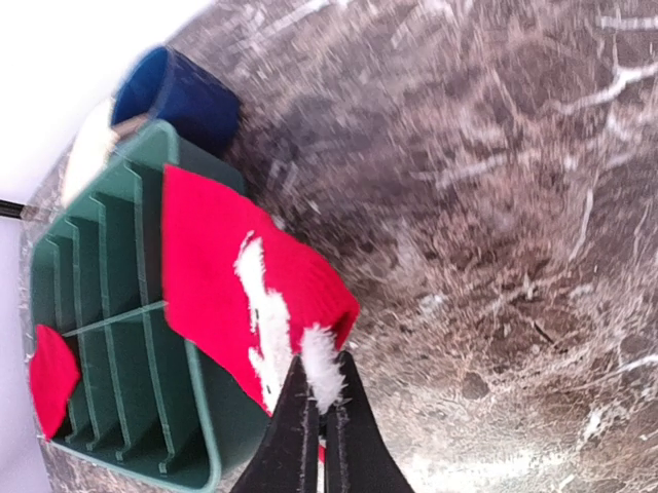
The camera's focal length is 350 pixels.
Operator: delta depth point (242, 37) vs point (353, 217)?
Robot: 83 mm behind.
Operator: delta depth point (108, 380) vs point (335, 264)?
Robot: 39 mm behind.
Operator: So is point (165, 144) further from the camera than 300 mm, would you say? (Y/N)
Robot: N.
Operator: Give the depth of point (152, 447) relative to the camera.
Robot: 222 mm, roughly.
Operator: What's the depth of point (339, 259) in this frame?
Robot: Point (339, 259) sits about 226 mm away.
